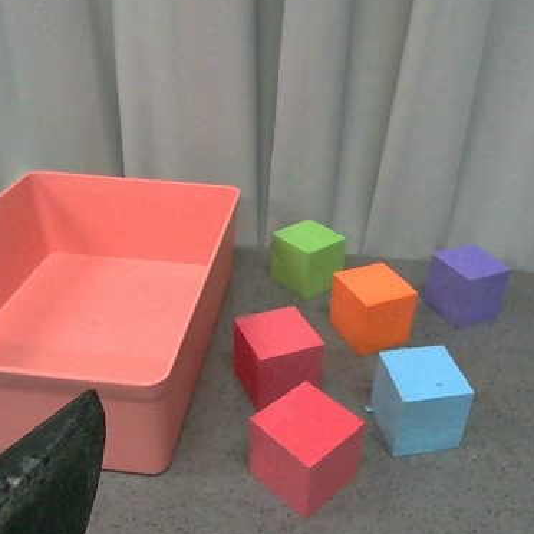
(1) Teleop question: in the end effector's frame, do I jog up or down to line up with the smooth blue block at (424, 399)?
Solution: It's down.
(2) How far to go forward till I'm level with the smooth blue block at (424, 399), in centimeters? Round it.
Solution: 26 centimeters or so.
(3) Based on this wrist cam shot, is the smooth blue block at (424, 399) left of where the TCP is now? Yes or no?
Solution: no
